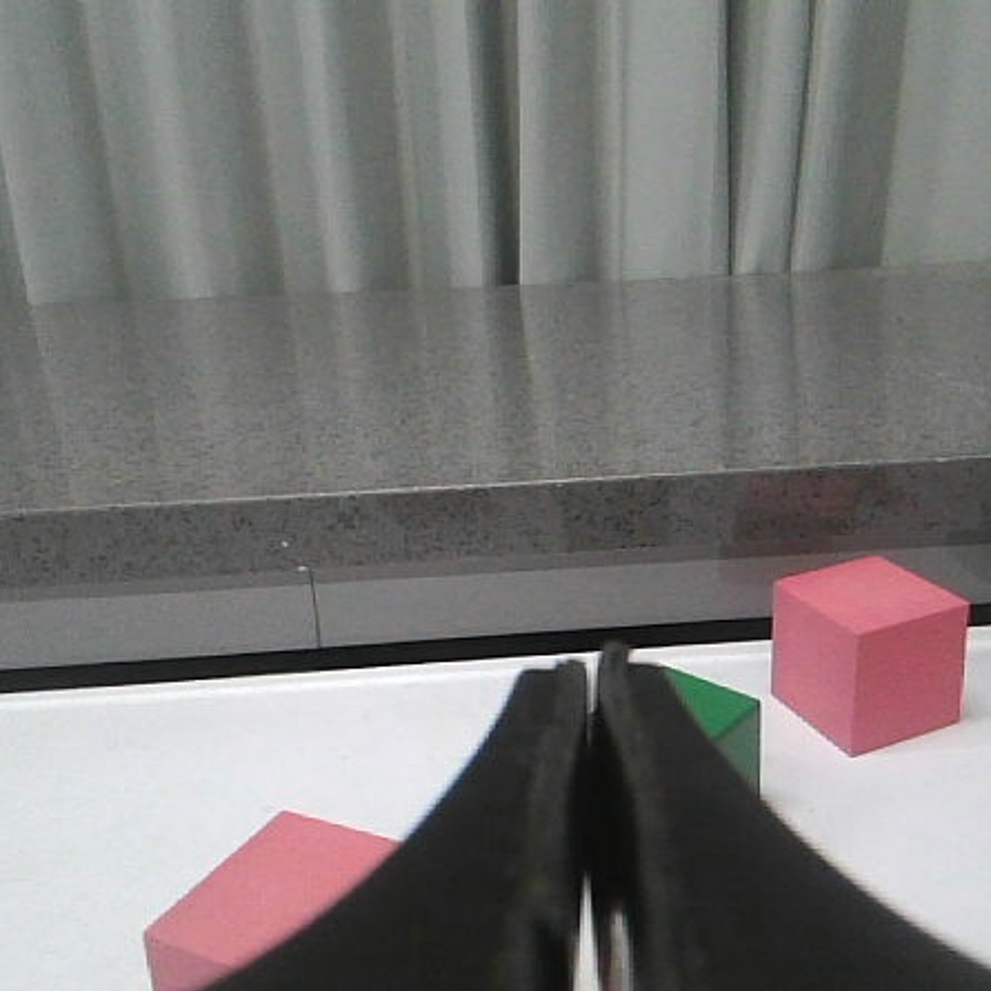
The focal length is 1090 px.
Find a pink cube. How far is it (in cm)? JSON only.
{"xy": [869, 638], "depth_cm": 45.9}
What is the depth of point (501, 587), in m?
0.56
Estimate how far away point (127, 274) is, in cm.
113.0
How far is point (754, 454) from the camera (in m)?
0.55
